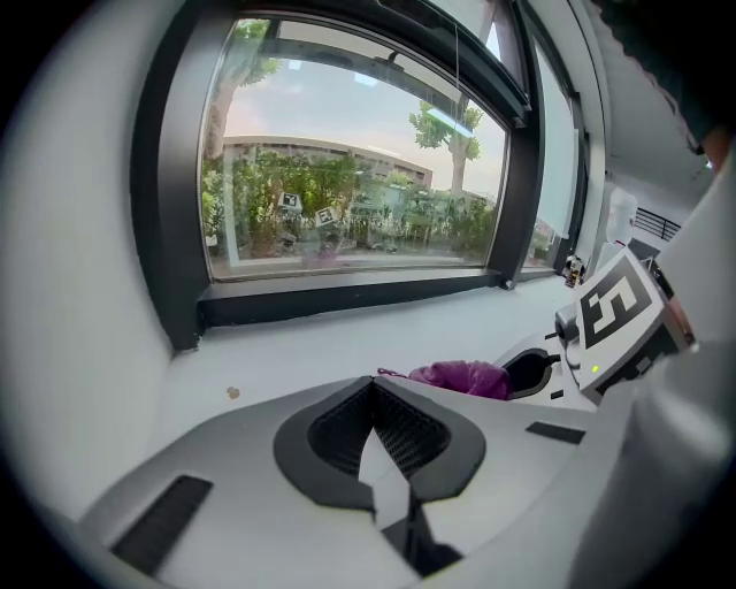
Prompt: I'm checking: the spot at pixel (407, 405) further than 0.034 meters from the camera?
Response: Yes

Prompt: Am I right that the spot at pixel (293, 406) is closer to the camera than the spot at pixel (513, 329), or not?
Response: Yes

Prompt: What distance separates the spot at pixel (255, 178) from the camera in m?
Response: About 0.25 meters

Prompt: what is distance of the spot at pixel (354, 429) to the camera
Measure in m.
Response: About 0.08 meters

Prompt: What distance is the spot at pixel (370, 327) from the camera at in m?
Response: About 0.30 meters

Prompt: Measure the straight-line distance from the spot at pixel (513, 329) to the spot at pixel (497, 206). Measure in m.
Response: About 0.48 meters

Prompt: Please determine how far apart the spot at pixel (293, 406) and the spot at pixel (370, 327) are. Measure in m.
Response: About 0.24 meters

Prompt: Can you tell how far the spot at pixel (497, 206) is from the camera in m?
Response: About 0.53 meters

